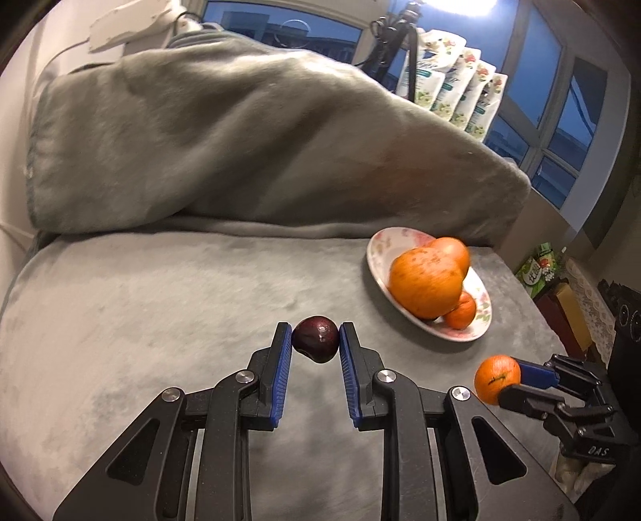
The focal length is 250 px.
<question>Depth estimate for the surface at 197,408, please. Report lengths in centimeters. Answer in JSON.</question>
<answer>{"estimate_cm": 6.5}</answer>
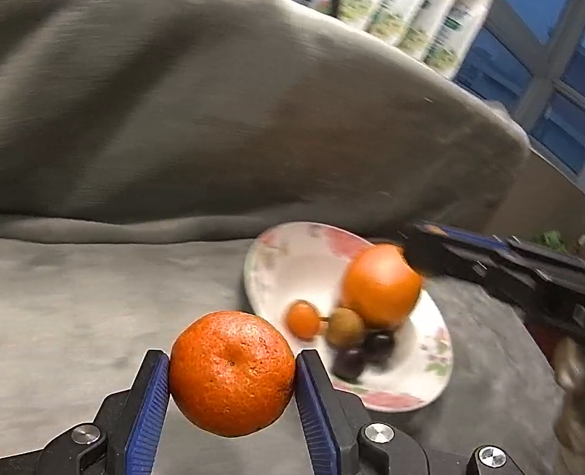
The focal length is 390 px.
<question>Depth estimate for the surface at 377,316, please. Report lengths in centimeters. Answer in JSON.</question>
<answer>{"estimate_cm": 27.3}</answer>
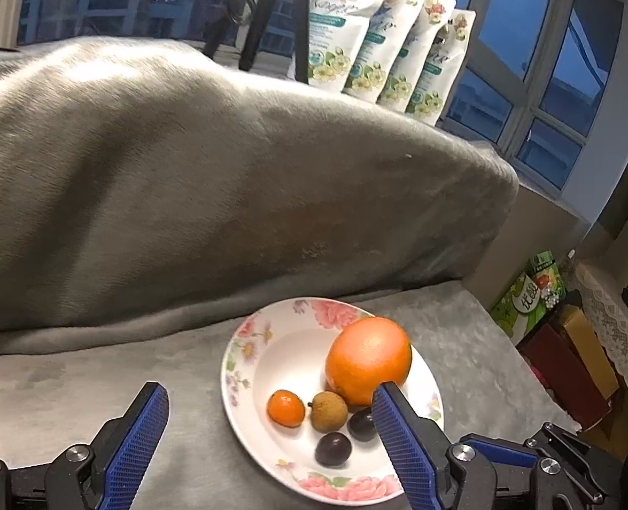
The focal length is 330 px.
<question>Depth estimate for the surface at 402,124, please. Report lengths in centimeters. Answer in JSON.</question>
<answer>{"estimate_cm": 25.7}</answer>
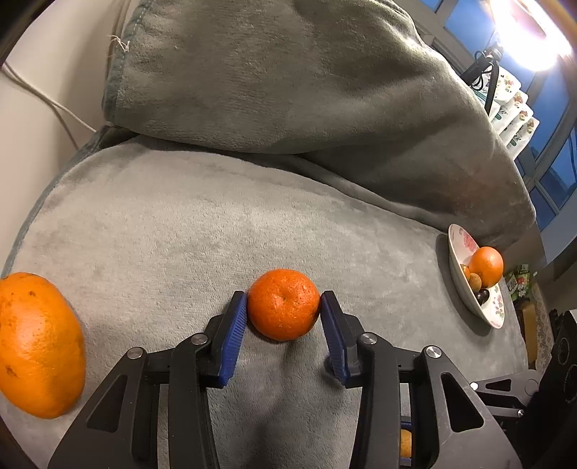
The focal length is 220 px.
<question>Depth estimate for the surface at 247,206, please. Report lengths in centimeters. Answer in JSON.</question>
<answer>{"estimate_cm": 17.0}</answer>
